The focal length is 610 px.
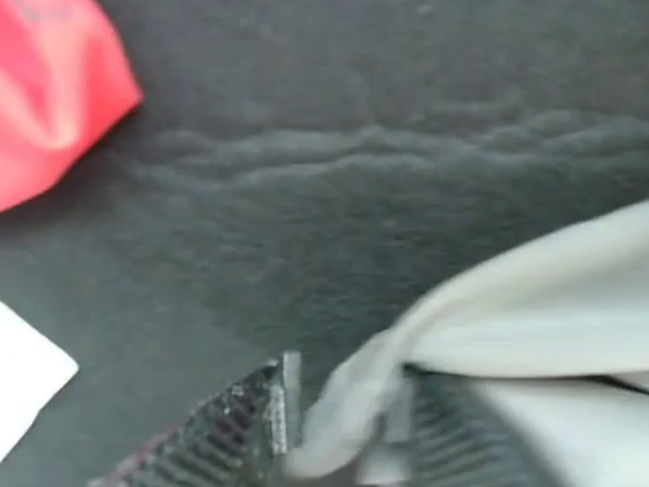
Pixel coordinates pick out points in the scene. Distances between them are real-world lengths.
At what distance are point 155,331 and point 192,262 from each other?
22 millimetres

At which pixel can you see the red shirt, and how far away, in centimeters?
[4,81], 14.5 centimeters

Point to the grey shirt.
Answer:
[578,337]

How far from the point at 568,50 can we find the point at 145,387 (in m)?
0.134

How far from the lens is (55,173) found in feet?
0.498

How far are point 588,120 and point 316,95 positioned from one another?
0.062m

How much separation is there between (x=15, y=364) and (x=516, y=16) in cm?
15.5

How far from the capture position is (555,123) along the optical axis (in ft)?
0.450

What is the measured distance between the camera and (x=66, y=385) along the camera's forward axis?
0.559ft

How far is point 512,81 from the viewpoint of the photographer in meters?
0.137

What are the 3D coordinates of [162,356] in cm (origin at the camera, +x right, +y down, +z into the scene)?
(-4.3, 3.0, 16.4)

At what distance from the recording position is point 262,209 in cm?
15.2

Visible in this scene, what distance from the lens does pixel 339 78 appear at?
0.143m

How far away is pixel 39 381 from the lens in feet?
0.561

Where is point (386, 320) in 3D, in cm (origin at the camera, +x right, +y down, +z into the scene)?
(1.6, 1.9, 15.3)

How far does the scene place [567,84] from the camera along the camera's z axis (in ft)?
0.443
